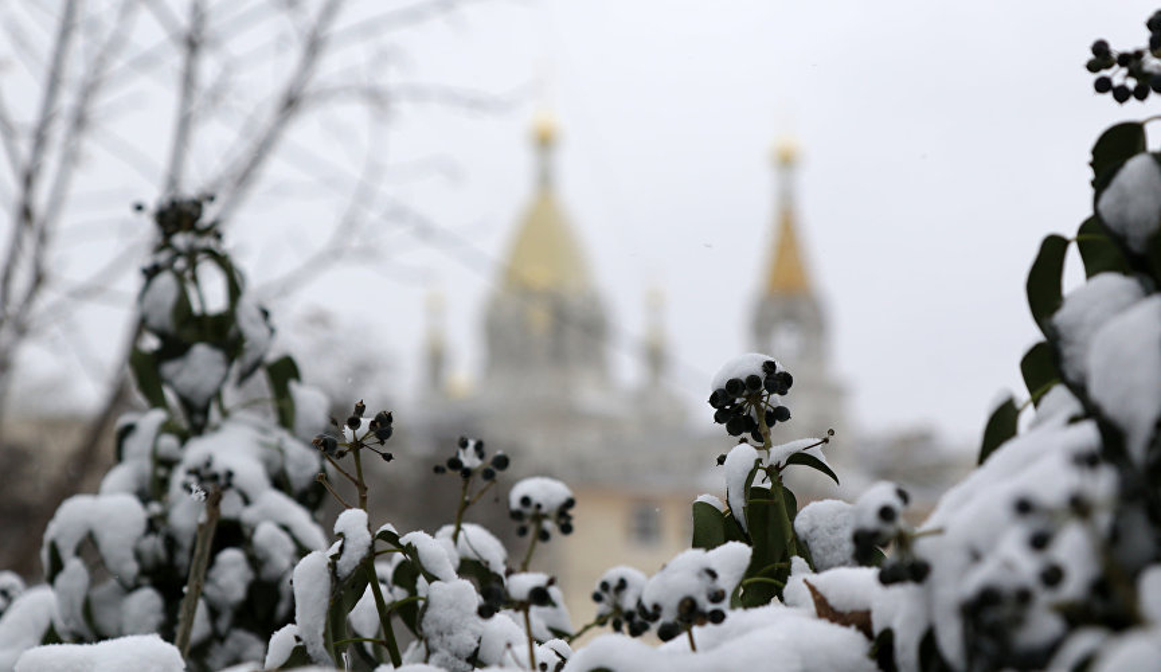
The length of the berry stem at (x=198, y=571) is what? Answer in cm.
Around 11.0 centimetres, longest side.
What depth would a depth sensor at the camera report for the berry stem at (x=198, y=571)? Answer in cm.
I'd estimate 118.5 centimetres.
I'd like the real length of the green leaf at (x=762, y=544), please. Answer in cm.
Maybe 6.7 centimetres.
